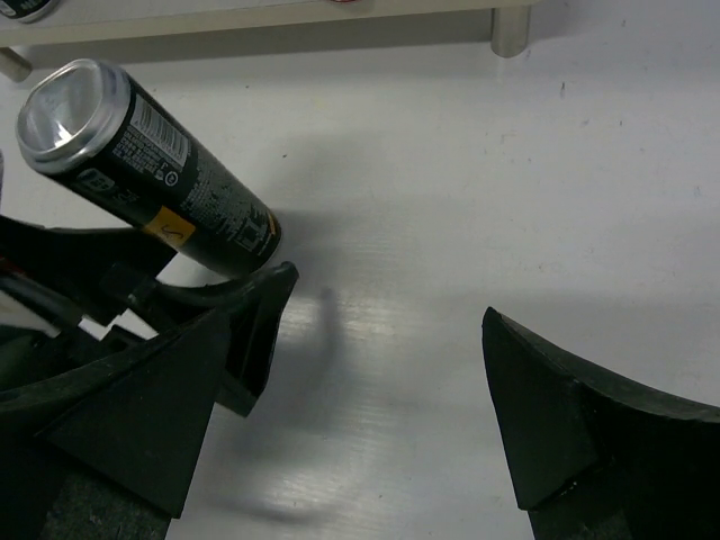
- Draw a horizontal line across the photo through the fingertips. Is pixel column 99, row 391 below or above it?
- Below
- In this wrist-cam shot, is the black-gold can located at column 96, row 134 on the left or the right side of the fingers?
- Left
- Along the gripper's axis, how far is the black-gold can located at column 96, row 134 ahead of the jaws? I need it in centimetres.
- Roughly 7.0 centimetres
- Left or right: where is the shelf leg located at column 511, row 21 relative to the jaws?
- Right
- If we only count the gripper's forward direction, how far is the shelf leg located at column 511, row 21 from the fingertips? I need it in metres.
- Roughly 0.213 metres
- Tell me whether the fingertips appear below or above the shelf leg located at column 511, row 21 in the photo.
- Below
